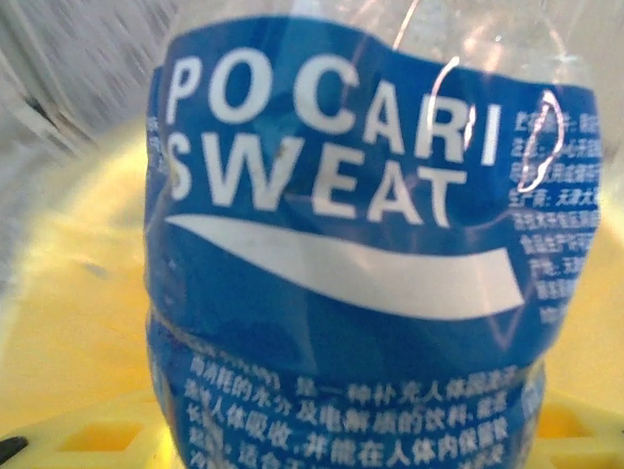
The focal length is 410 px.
**Question:** Please tell me whether the spot at (134,74) or the spot at (583,6) is farther from the camera.
[A] the spot at (134,74) [B] the spot at (583,6)
**Answer:** A

**Question:** does the spot at (110,178) sit closer to the lens than the spot at (51,178) does
[A] No [B] Yes
**Answer:** B

**Question:** Of the spot at (6,149) and the spot at (38,440), which sits deeper in the scene?
[A] the spot at (6,149) [B] the spot at (38,440)
**Answer:** A

**Question:** Where along the depth axis is the spot at (33,190), counting from the camera?
[A] 86.5 centimeters [B] 51.0 centimeters
**Answer:** B

**Question:** Estimate the real-world distance between the spot at (110,178) and the spot at (6,149).
[A] 48.2 centimeters [B] 86.8 centimeters [C] 280.7 centimeters [D] 156.1 centimeters
**Answer:** A

**Question:** Give me the direct distance from the spot at (583,6) to the spot at (38,440).
[A] 38.2 centimeters [B] 20.6 centimeters [C] 71.0 centimeters
**Answer:** B

